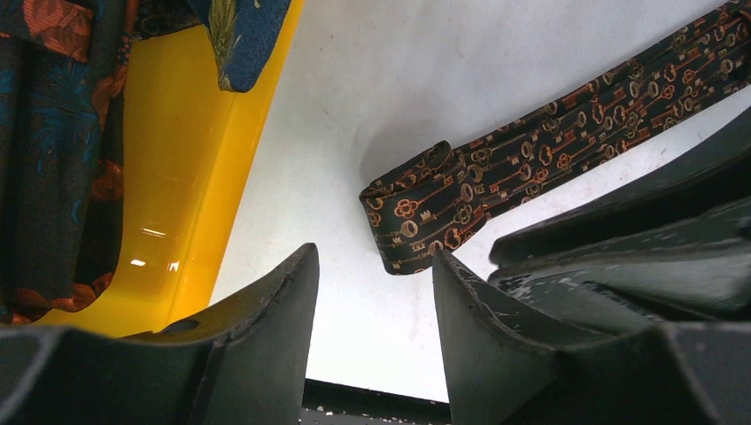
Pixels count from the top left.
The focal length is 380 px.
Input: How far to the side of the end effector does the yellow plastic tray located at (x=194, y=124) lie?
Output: left 8.2 cm
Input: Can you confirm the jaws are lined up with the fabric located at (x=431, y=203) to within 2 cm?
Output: no
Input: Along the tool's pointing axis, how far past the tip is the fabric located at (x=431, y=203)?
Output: around 3.9 cm
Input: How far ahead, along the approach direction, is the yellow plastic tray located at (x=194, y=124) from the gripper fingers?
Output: around 6.1 cm
